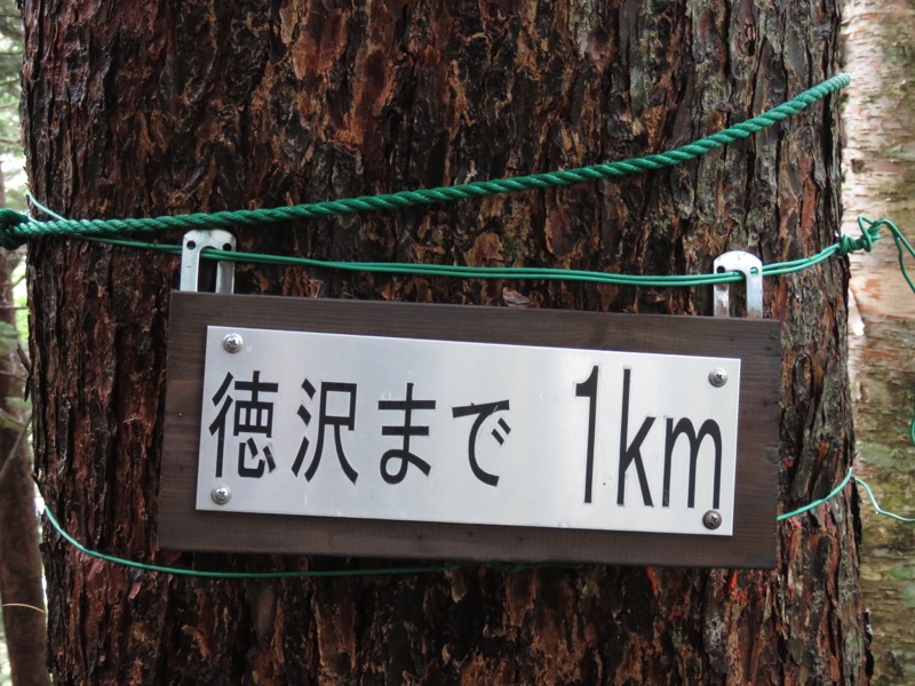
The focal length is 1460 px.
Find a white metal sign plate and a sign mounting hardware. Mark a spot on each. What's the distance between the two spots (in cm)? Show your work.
White metal sign plate: pixel (467, 431), depth ≈ 80.4 cm
Sign mounting hardware: pixel (749, 278), depth ≈ 85.9 cm
Difference in the image plane ≈ 18.8 cm
Depth difference = 85.9 − 80.4 = 5.5 cm
Total distance = √(difference in the image plane² + depth difference²) = √(18.8² + 5.5²) = 19.6 cm
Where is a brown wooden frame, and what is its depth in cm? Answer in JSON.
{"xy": [455, 534], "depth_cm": 80.6}
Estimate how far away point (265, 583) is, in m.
0.836
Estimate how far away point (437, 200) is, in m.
0.823
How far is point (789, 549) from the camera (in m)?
0.886
